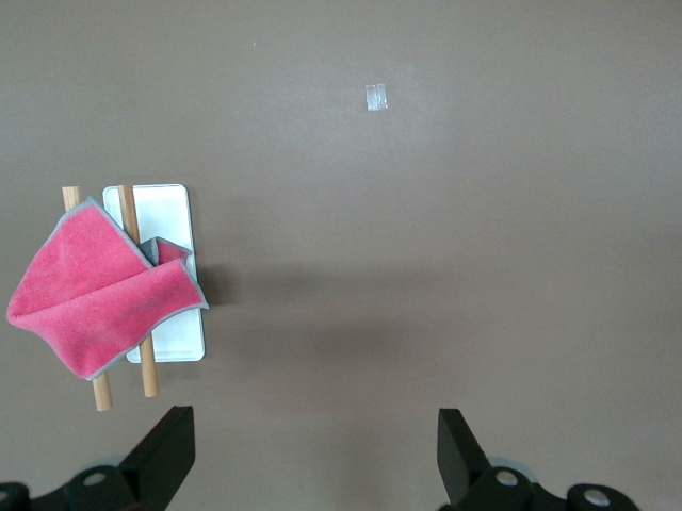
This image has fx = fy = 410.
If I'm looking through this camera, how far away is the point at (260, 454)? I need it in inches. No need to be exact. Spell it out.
twenty-four inches
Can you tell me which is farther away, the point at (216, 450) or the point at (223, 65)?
the point at (216, 450)
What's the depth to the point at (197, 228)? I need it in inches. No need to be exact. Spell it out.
twenty-one inches
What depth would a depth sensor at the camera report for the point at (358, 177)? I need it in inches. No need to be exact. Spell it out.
twenty-one inches
